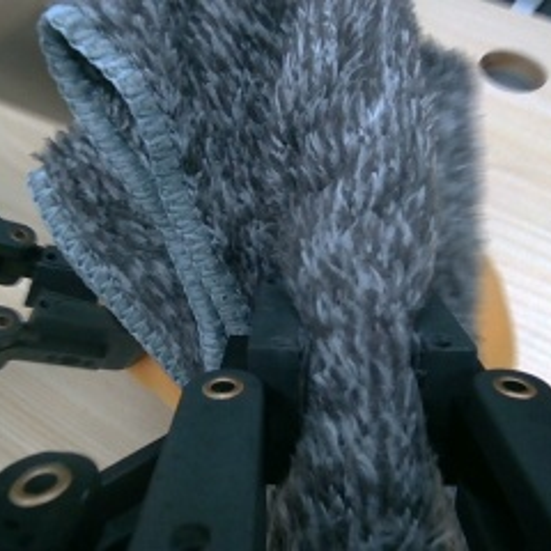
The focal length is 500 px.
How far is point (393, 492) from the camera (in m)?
0.071
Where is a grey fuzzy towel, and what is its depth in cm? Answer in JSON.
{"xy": [262, 154], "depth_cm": 9.6}
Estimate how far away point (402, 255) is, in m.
0.080
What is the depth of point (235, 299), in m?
0.106
